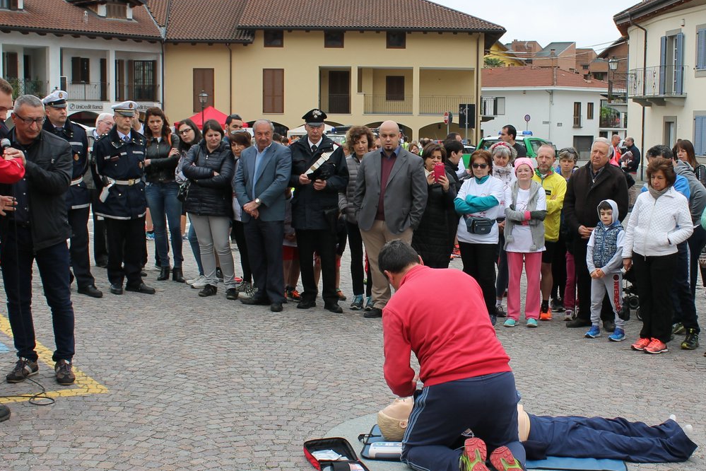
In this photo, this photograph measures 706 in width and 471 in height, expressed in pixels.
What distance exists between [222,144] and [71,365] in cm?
434

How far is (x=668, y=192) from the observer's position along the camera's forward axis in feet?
28.7

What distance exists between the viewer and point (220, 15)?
57693 mm

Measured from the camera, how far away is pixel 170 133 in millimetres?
12113

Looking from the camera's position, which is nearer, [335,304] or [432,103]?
[335,304]

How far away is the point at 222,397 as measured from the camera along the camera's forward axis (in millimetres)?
6977

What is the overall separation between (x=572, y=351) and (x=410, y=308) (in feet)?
13.1

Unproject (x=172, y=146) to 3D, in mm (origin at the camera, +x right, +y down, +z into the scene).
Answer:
(-2257, -1119, 11969)

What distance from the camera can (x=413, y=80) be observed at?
5601 cm

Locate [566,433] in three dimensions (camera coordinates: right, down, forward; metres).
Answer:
(1.32, 1.23, 5.70)

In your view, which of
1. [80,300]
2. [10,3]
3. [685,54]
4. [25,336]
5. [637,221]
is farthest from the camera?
[10,3]

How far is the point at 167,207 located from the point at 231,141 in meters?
1.32

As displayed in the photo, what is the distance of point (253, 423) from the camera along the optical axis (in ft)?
20.9

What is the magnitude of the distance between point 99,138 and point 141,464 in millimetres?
6621

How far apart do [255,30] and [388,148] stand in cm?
4697

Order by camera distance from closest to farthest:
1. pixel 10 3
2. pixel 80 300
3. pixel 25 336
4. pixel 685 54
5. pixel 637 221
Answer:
pixel 25 336, pixel 637 221, pixel 80 300, pixel 685 54, pixel 10 3

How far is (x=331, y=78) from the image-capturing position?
57165 millimetres

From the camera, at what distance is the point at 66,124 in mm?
9792

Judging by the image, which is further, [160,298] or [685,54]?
[685,54]

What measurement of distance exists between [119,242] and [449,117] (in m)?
41.6

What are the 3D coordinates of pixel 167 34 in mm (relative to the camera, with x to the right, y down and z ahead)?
(-10866, -11828, 55795)

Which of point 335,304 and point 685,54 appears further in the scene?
point 685,54

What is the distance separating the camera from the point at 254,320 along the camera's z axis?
9.87 meters
